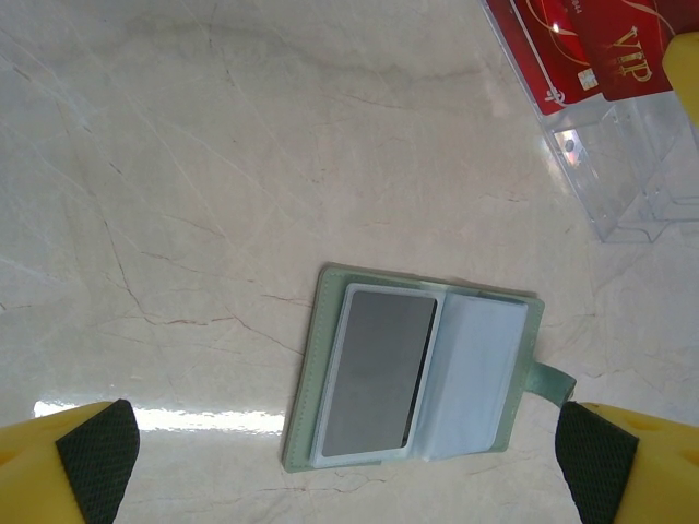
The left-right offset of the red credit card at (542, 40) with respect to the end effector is 103 mm to the right.
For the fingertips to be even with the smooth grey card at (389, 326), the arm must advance 114 mm.
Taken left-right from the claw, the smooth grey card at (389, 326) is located 23 mm to the right.
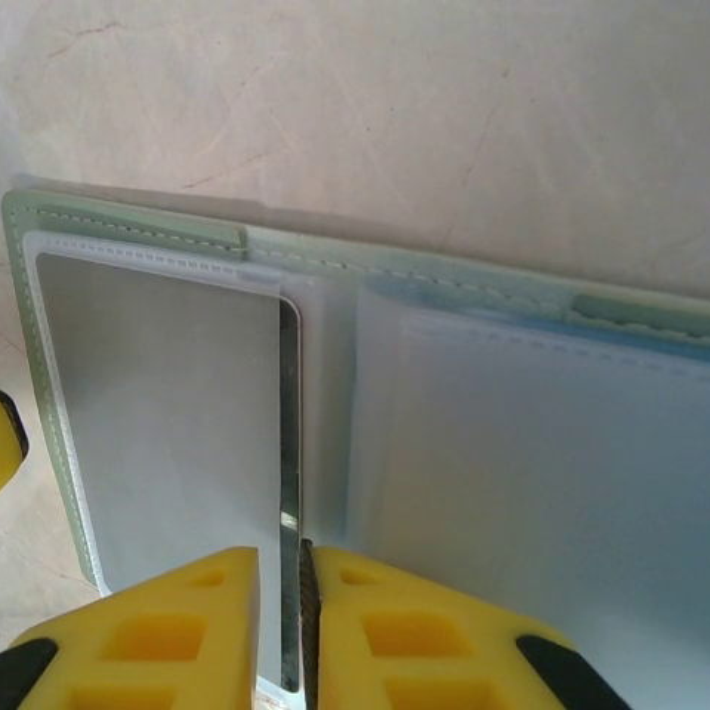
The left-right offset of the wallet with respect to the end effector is 28 mm to the right.
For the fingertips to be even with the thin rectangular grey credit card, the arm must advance 18 mm.
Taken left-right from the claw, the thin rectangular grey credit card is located 17 mm to the left.
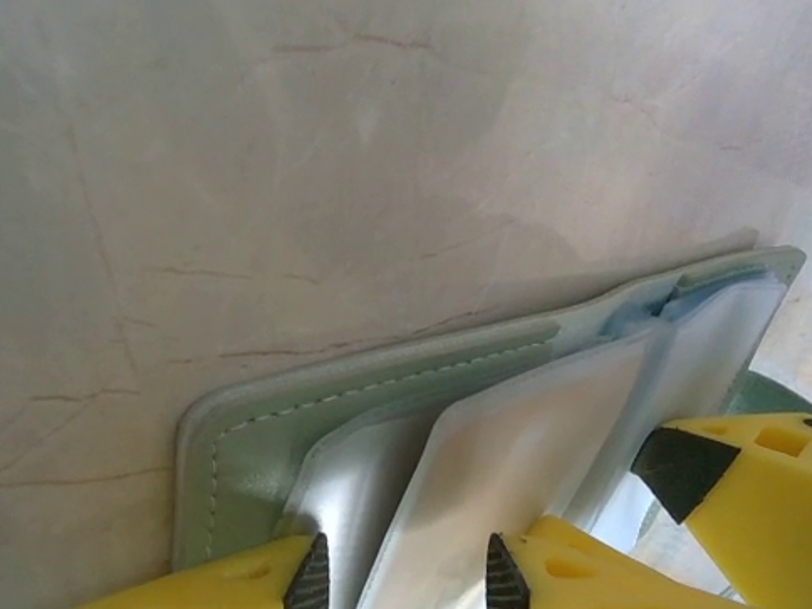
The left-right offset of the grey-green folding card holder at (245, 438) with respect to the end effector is 18 mm to the left.
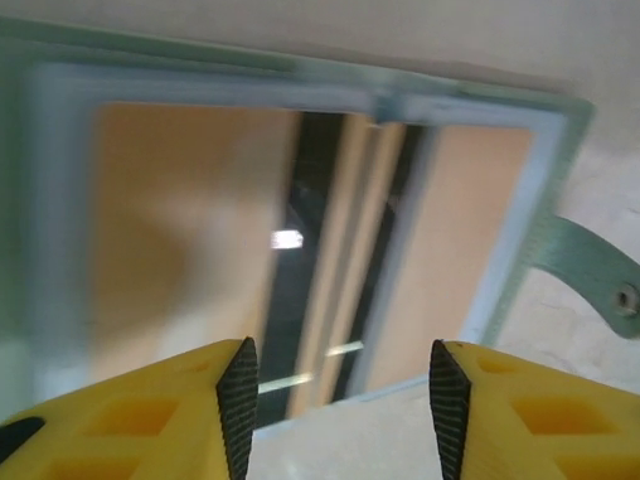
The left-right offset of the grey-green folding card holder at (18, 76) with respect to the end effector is 51 mm to the left.
